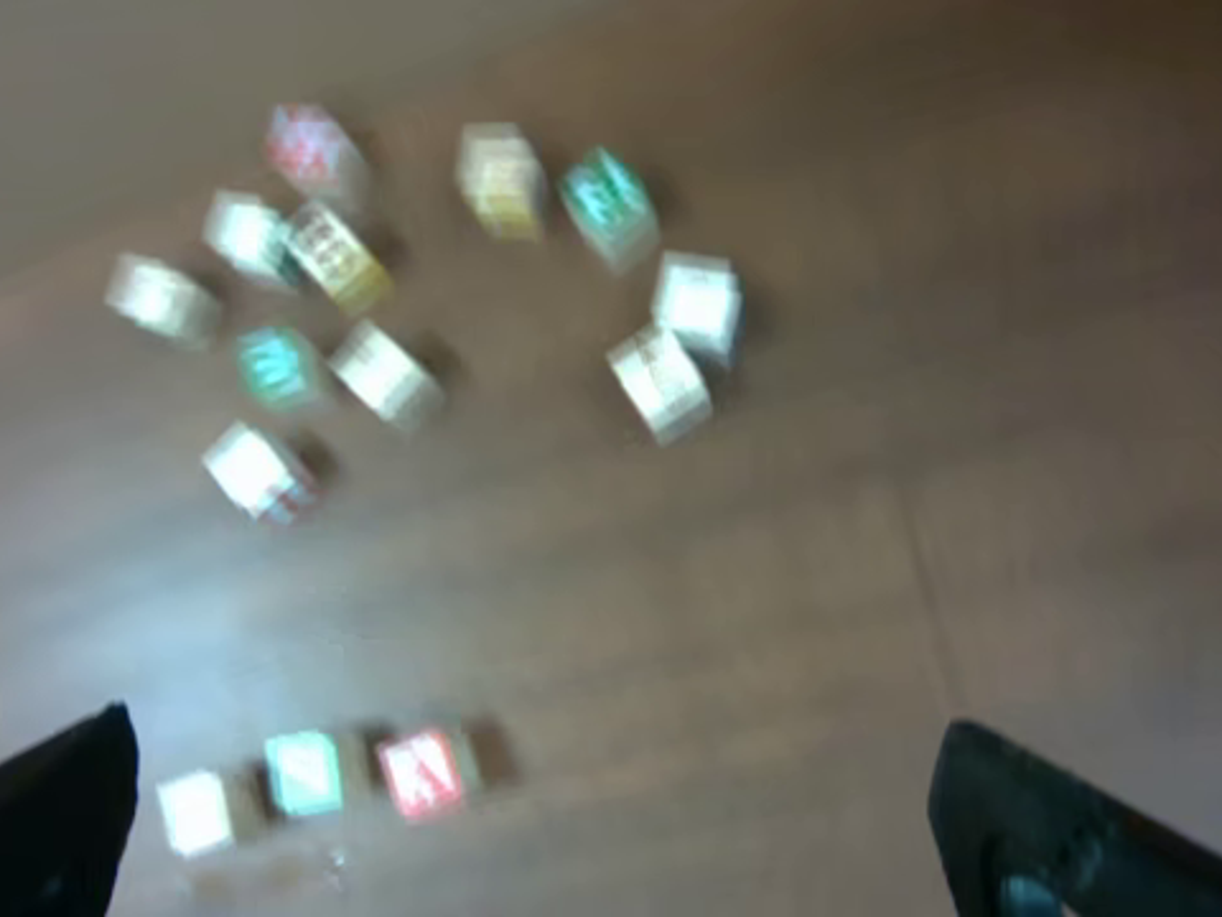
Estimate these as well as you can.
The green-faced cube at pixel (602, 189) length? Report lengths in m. 0.054 meters.
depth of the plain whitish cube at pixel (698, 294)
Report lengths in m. 0.369 meters.
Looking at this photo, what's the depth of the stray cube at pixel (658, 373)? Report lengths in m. 0.366 meters.
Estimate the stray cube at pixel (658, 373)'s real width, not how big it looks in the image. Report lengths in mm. 32 millimeters.
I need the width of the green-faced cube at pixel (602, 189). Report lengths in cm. 3.4 centimeters.
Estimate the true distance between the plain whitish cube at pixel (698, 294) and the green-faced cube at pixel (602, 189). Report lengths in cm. 7.1 centimeters.
